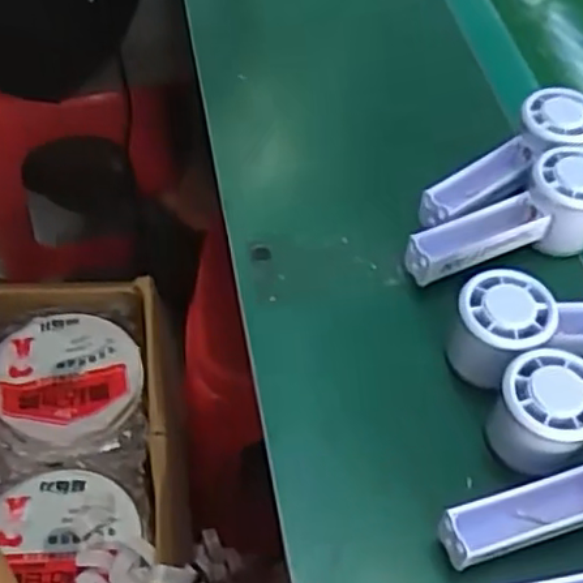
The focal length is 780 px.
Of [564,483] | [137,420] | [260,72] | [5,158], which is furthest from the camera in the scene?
[5,158]

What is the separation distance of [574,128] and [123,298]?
0.63 meters

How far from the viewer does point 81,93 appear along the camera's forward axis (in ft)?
3.72

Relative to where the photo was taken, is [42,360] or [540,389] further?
[42,360]

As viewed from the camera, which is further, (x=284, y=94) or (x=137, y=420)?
(x=137, y=420)

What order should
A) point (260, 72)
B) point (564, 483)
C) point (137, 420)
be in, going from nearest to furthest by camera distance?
point (564, 483)
point (260, 72)
point (137, 420)

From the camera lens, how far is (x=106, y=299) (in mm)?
1030

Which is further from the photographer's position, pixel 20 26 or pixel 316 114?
pixel 20 26

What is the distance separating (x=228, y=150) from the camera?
94.4cm

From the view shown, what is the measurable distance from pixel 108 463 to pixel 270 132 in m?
0.45

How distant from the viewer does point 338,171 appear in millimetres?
903

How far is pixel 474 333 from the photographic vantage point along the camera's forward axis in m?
0.48

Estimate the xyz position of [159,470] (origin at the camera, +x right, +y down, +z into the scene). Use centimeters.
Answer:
(-15.5, 20.7, 90.1)

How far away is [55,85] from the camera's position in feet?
3.68

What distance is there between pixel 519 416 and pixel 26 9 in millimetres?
858

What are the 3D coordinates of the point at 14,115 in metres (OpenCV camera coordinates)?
(-0.426, -0.271, 1.183)

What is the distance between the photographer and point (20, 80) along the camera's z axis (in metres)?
1.12

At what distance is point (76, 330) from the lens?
1.03 m

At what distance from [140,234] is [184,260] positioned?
0.09 meters

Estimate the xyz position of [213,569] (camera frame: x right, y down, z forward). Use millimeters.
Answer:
(-117, 408, 1141)

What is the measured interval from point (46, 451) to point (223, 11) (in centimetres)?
55.8

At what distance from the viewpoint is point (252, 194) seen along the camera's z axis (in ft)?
3.16

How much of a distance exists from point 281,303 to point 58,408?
0.49m
